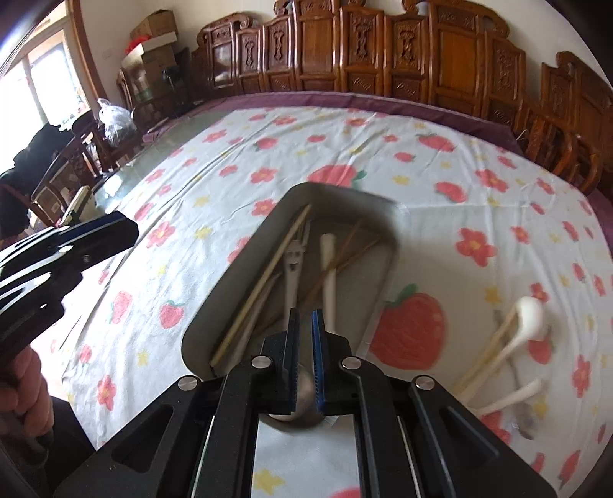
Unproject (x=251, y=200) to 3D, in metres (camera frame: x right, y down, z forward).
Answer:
(-0.075, -0.082, 0.321)

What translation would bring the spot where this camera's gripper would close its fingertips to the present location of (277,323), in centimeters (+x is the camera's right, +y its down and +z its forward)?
(-2.7, 2.2, 7.9)

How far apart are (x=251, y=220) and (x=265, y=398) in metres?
0.256

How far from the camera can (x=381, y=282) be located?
0.720 feet

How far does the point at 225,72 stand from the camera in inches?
45.91

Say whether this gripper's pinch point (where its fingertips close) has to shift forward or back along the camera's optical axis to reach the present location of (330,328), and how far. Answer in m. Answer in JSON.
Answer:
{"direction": "forward", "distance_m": 0.066}

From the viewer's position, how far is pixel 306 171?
34.6cm

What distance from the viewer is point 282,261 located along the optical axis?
23.6cm

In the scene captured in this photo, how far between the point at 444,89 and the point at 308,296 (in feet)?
3.748

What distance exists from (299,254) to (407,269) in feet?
0.366

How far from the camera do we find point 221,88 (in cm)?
125.5

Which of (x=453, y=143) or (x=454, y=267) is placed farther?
(x=453, y=143)

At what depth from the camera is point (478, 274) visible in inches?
8.08

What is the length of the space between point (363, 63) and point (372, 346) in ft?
4.028

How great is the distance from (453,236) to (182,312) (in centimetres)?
31.9

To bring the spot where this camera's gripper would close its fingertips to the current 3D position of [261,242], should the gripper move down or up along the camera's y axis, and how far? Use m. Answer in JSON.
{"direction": "up", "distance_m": 0.051}

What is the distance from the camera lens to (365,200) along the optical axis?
223mm

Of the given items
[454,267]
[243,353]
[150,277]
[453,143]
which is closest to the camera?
[243,353]

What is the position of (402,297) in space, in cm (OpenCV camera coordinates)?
(9.2, 3.7, 20.8)

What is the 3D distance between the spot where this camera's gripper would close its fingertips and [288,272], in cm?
9.6

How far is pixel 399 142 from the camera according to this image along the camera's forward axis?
37.7 cm

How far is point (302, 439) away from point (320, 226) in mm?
218

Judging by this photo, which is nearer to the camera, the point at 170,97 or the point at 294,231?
the point at 294,231

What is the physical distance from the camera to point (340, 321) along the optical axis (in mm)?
203

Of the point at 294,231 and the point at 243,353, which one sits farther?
the point at 294,231

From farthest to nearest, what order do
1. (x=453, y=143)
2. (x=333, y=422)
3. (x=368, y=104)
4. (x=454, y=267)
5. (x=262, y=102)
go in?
(x=262, y=102), (x=368, y=104), (x=453, y=143), (x=454, y=267), (x=333, y=422)

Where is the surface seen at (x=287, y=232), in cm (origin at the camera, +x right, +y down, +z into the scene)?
(-1.8, -2.7, 24.4)
